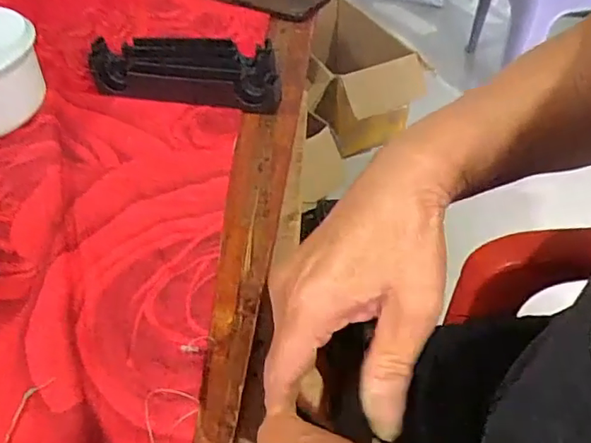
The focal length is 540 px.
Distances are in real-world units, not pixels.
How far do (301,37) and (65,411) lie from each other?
0.497 metres

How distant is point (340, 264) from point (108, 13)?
1.909 ft

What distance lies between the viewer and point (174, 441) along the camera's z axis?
0.308 meters

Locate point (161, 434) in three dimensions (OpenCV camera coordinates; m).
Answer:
(-0.077, 0.122, 0.312)

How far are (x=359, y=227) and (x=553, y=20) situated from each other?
116.7cm

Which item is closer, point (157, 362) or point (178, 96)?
point (157, 362)

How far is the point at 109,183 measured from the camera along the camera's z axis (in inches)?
18.36

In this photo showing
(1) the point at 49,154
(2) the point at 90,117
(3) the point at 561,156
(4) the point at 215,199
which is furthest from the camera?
(2) the point at 90,117

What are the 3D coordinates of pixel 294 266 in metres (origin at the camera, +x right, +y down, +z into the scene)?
(0.000, 0.021, 0.260)

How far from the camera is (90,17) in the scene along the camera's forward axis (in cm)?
67.5

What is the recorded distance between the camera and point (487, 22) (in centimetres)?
149.7

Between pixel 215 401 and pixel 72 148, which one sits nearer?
pixel 215 401

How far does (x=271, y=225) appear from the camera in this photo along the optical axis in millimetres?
442

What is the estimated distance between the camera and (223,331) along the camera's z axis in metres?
0.361

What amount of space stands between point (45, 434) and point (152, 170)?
0.237 meters

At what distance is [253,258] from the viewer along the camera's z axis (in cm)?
40.5

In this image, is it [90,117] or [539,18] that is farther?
[539,18]

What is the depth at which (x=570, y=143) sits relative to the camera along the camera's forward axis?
31.5 cm

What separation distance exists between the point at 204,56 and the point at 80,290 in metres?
0.273

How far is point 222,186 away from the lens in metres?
0.454

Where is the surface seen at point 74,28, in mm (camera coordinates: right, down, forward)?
(-275, -240, 676)

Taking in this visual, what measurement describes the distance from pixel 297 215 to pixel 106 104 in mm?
245

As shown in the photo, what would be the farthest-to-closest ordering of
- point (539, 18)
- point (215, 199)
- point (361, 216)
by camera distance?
point (539, 18)
point (215, 199)
point (361, 216)
